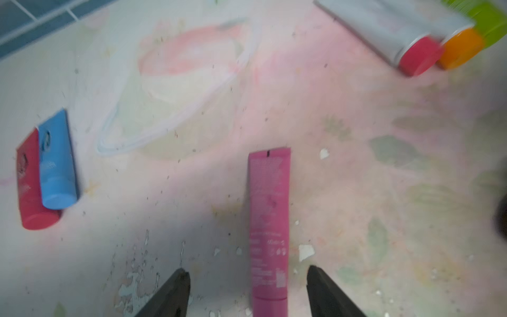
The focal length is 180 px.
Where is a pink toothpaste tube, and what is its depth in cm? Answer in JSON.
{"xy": [268, 163], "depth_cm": 18.2}
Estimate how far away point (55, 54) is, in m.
0.313
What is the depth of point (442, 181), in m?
0.161
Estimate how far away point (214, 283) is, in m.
0.169
